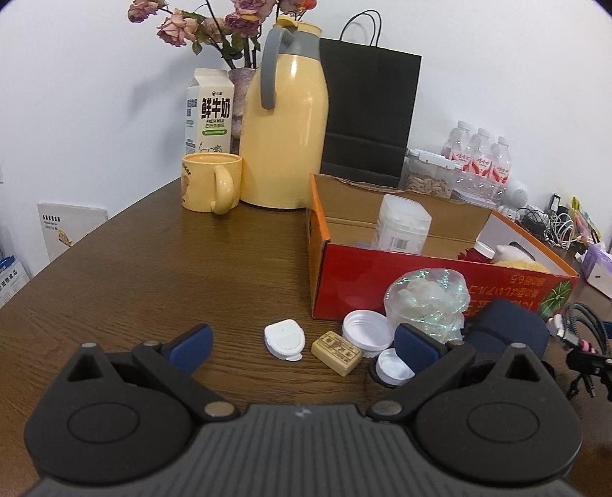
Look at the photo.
Question: Does the spot at pixel (477, 316) sit beyond the 90 mm mark from the camera? (Y/N)
Answer: Y

Question: Which is farther away in this picture, the spot at pixel (297, 117) or the spot at pixel (503, 208)?
Answer: spot at pixel (503, 208)

Question: What is the depth value of the spot at pixel (277, 208)? Give it in millimetres. Roughly is fine. Just the number.
Answer: 449

Question: I need to know if the spot at pixel (450, 213) is closer than 680 mm to the camera. (Y/N)
Answer: Y

